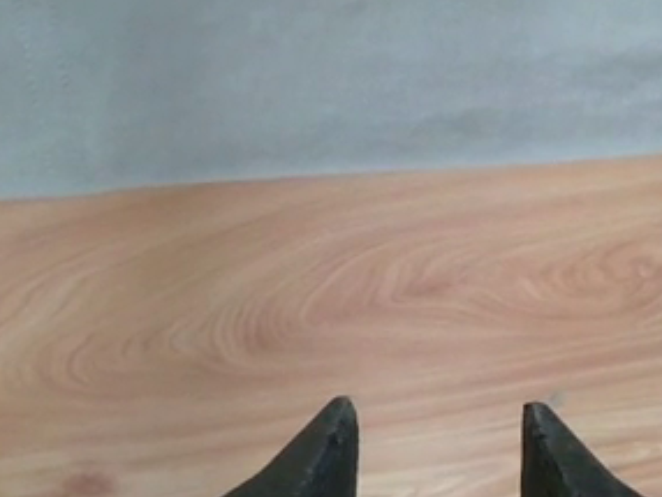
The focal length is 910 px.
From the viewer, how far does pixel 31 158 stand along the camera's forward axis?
23.5 centimetres

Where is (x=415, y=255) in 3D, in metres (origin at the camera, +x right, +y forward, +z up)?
(0.026, 0.278, -0.002)

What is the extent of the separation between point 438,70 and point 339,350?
0.097 metres

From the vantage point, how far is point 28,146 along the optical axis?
0.234 meters

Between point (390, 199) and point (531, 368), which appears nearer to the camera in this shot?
point (390, 199)

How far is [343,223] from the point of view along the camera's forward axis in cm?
26.7

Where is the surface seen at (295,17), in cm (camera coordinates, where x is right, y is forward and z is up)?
(-0.8, 23.2, 5.8)

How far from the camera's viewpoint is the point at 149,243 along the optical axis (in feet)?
0.851

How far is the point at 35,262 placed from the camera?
0.839ft

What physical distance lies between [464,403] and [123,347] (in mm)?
118

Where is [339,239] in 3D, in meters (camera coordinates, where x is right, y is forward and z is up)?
(0.003, 0.270, 0.002)

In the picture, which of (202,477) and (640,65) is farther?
(202,477)

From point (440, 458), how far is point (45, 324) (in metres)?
0.146

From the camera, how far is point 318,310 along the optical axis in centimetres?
28.2

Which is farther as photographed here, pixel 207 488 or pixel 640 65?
pixel 207 488

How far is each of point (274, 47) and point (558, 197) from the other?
0.101 meters

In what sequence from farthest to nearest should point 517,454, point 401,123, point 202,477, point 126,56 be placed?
point 517,454
point 202,477
point 401,123
point 126,56

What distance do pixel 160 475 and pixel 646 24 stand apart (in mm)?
208

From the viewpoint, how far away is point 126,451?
0.296 metres

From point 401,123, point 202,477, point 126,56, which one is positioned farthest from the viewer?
point 202,477

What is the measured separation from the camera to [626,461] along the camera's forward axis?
351 mm

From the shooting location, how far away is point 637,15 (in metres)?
0.248

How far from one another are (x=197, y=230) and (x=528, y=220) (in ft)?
0.330
